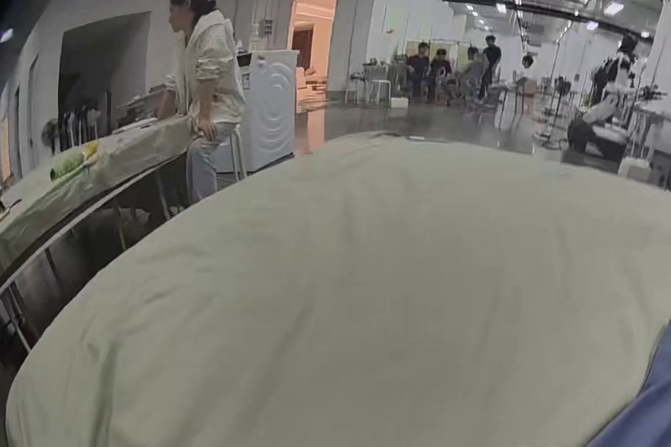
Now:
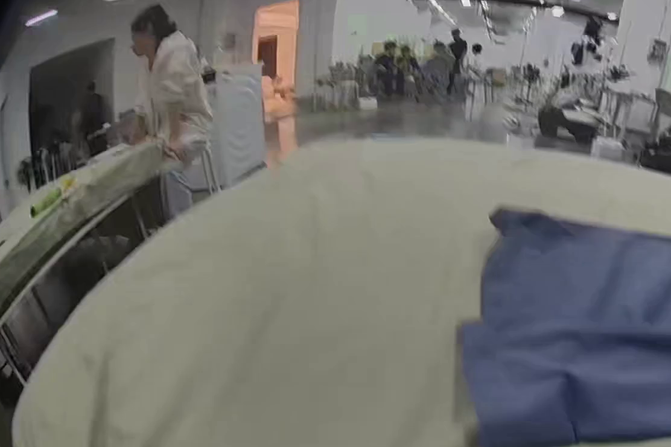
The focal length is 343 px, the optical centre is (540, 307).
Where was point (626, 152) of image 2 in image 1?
[653, 174]
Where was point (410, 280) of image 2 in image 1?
[451, 290]
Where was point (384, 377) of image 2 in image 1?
[423, 396]
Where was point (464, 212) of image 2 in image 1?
[497, 220]
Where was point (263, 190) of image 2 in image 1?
[292, 178]
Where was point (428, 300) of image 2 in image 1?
[470, 314]
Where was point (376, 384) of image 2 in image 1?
[415, 404]
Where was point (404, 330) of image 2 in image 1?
[446, 346]
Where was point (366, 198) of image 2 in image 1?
[402, 198]
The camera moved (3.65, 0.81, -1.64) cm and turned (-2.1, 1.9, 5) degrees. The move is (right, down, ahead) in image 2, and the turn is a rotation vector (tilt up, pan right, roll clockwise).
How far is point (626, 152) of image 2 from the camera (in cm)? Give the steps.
Match in image 1: (653, 174)
Lens distortion: too large to triangulate
Depth by eye ≈ 347.0 cm
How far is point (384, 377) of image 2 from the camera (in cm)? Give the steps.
Match in image 1: (423, 396)
Lens distortion: too large to triangulate
Depth by eye ≈ 24.4 cm
